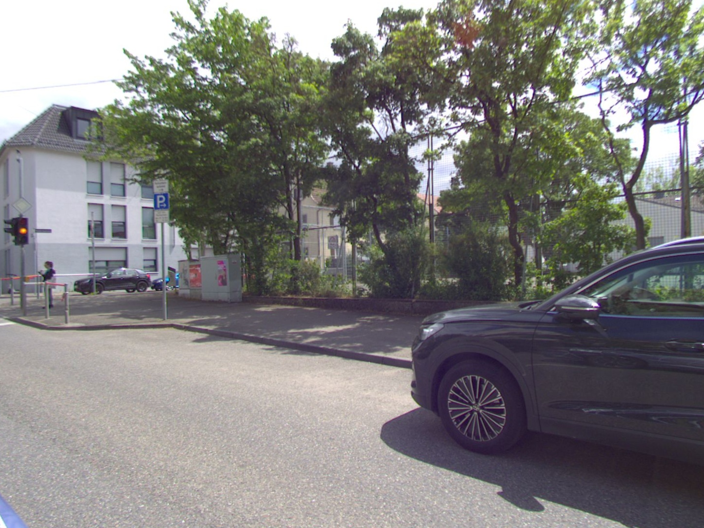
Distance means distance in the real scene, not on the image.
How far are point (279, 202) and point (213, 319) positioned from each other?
4.50 meters

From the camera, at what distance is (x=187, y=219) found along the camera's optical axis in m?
18.3

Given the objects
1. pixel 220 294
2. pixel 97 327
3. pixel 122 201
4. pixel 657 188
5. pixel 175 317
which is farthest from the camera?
pixel 122 201

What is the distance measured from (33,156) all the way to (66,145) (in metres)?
1.96

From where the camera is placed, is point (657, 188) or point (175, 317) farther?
point (175, 317)

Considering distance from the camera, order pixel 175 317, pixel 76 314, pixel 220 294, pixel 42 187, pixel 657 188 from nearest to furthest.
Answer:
pixel 657 188 < pixel 175 317 < pixel 76 314 < pixel 220 294 < pixel 42 187

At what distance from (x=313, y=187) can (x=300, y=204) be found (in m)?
2.33

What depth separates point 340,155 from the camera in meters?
14.2

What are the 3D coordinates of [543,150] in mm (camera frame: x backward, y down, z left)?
(-10947, -2532, -4396)

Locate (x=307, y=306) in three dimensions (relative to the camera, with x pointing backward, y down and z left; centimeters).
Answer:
(-1434, 121, 128)

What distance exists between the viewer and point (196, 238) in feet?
66.5

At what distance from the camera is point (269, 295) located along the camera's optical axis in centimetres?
1606

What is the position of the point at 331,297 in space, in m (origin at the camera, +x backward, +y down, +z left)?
(-14.06, 0.94, 0.56)

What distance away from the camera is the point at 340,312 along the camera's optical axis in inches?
521

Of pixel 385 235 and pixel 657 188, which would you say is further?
pixel 385 235

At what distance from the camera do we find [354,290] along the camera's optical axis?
14003 millimetres

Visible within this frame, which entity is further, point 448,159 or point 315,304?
point 315,304

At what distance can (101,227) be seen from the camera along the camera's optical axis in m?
33.2

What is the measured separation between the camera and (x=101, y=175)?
3337 cm

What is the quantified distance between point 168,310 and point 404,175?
324 inches

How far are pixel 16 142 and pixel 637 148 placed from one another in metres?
33.8

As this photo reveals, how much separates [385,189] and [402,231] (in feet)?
4.00

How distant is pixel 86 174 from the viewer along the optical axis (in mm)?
32482
